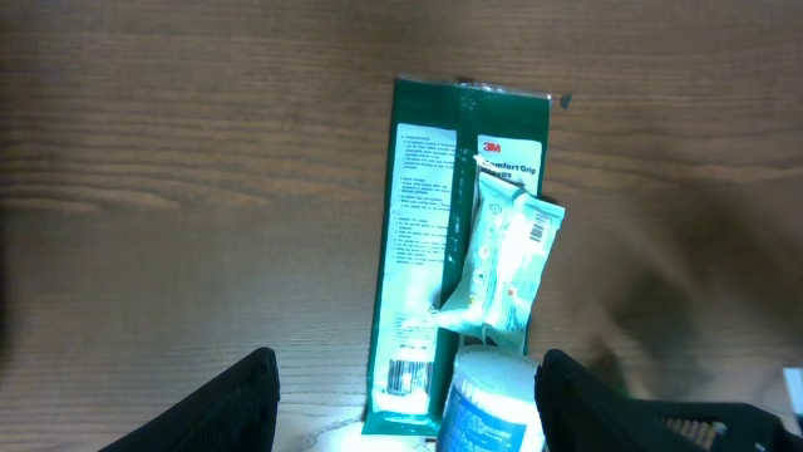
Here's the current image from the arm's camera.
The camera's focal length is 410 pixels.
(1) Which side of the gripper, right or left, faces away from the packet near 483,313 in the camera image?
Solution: Left.
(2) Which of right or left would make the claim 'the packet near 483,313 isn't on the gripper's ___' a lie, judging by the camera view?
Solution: Right.
